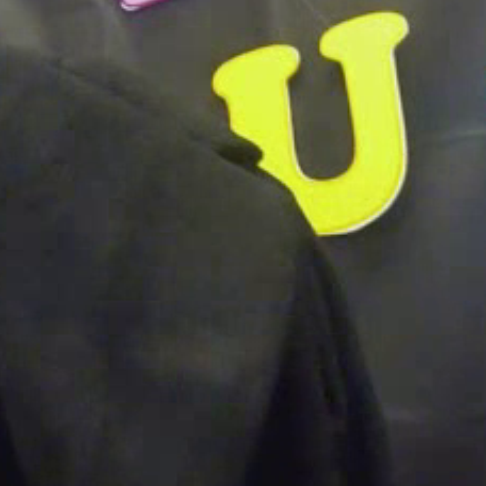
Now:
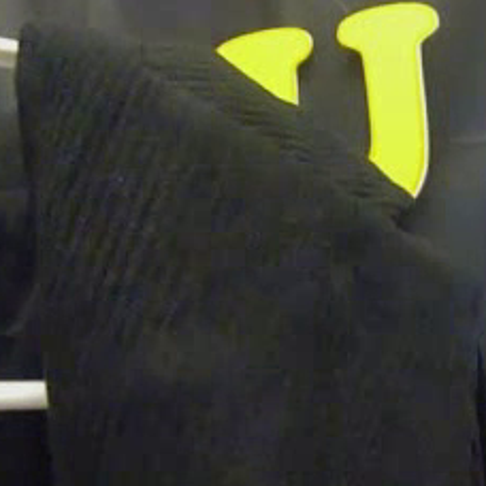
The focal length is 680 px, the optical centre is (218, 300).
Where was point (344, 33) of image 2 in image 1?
[326, 45]
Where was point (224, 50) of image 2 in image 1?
[222, 70]
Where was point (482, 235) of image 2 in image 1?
[464, 226]
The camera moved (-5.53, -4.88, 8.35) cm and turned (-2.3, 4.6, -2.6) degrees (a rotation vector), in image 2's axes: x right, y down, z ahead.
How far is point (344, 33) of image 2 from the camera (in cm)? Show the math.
Same point in image 1: (326, 45)
Lens distortion: too large to triangulate
Estimated depth ≈ 81.5 cm
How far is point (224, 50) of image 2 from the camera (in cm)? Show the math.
Same point in image 1: (222, 70)
Lens distortion: too large to triangulate
Estimated depth ≈ 89.5 cm
